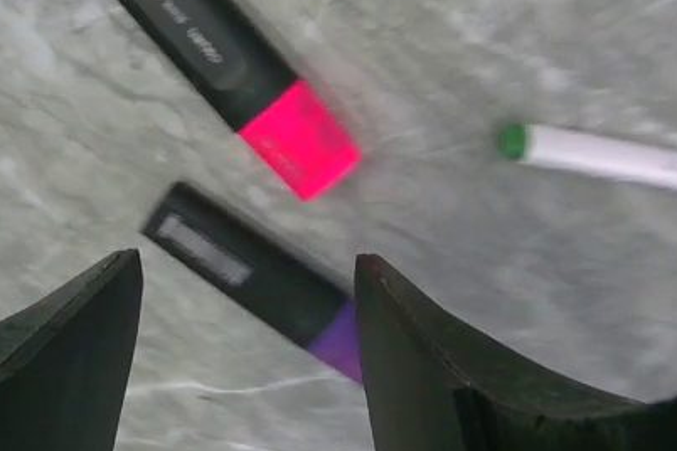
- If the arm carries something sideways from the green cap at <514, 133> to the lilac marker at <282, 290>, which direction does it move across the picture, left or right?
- Left.
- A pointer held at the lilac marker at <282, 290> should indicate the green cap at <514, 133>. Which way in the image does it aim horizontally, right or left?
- Right.
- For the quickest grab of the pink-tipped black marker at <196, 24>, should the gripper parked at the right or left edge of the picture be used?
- Left.
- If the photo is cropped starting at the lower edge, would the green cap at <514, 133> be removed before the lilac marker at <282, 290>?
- No.
